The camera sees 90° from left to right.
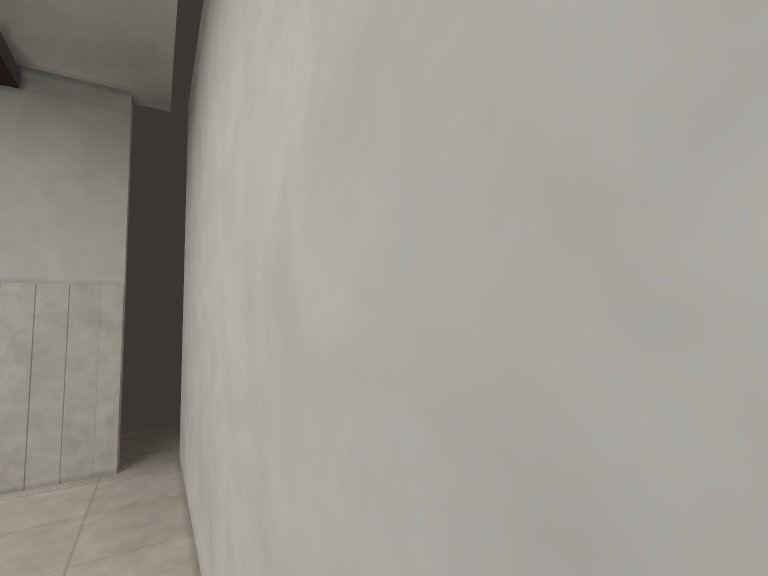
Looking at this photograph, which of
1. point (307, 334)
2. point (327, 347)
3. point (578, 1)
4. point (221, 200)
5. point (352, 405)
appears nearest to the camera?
point (578, 1)

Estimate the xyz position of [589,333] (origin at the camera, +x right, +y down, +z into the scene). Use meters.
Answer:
(0.118, 0.026, 0.221)

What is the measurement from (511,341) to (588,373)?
0.187ft

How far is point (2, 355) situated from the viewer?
2781 millimetres

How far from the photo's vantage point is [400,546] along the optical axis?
14.98 inches

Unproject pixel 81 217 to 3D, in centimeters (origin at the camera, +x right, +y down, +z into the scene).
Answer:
(-246.6, -57.5, 314.0)

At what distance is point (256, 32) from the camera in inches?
41.18

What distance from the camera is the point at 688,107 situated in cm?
18.2

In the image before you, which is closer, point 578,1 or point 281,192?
point 578,1

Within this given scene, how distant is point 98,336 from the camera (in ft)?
10.08

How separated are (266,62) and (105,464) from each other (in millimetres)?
3427

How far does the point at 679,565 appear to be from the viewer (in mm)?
180

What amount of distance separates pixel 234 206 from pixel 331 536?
1.06m

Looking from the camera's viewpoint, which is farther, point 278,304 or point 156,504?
point 156,504

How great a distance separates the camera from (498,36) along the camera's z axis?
11.30 inches

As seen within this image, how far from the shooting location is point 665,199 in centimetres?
18.9

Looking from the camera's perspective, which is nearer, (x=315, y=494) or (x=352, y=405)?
(x=352, y=405)

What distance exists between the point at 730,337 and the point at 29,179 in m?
4.15

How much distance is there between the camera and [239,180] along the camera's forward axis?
1.21m

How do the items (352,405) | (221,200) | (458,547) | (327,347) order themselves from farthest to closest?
(221,200) → (327,347) → (352,405) → (458,547)

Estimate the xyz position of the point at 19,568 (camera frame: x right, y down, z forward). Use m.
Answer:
(-1.771, 1.363, 1.871)

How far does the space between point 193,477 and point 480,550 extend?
97.03 inches

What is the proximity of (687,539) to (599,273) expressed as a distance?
13.2cm
